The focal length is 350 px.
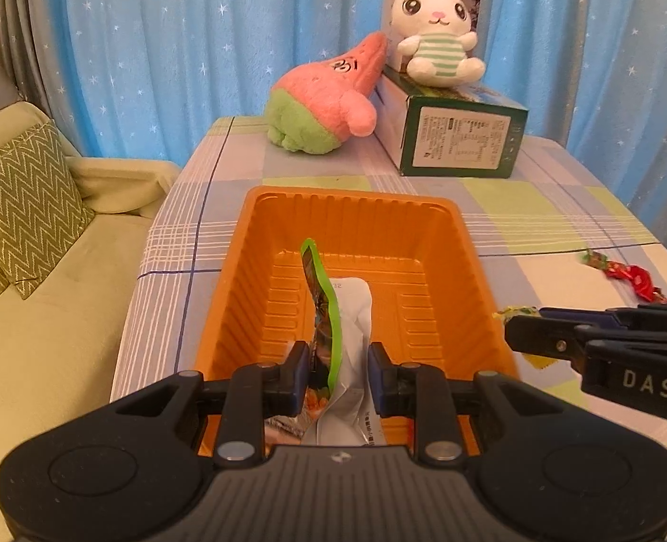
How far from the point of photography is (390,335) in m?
0.314

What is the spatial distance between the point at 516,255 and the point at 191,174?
469mm

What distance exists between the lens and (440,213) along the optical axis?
0.354 m

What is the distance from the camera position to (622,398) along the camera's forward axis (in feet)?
0.284

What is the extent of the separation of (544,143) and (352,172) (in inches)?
20.99

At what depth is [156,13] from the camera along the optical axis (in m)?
0.683

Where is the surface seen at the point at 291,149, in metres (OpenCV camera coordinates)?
(-0.068, -0.193, 0.536)

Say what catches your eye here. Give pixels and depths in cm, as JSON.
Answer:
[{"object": "orange tray", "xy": [449, 229], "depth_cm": 33.9}, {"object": "crumpled snack packet", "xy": [345, 338], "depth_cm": 14.4}]

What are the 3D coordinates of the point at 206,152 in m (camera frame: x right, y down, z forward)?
(-0.215, -0.198, 0.545)

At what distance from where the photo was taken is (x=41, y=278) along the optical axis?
74.5 centimetres

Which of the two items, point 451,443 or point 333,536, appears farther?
point 451,443

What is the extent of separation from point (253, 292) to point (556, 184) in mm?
568

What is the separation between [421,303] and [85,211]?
3.465 feet

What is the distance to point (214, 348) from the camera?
8.61 inches

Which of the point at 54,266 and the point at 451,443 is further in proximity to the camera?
the point at 54,266

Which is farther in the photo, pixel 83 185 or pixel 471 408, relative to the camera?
pixel 83 185

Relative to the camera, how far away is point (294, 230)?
36.9 centimetres

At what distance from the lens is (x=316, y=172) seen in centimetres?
50.6
